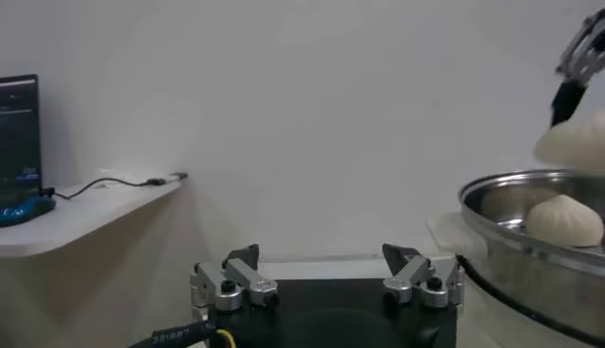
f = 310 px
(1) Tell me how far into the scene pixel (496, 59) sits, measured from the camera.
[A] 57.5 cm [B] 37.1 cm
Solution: A
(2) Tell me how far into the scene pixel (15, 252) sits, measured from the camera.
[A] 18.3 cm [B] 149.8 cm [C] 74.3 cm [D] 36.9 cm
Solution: D
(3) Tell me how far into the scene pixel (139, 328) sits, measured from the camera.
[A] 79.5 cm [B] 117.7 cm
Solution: A
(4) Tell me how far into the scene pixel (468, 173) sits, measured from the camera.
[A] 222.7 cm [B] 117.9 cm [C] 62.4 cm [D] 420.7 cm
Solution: C
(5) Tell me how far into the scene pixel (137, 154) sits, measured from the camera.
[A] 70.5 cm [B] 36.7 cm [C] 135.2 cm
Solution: A
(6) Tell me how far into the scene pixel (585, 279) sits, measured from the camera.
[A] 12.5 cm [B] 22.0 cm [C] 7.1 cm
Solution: B
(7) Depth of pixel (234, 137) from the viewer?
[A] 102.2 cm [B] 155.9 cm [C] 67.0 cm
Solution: C
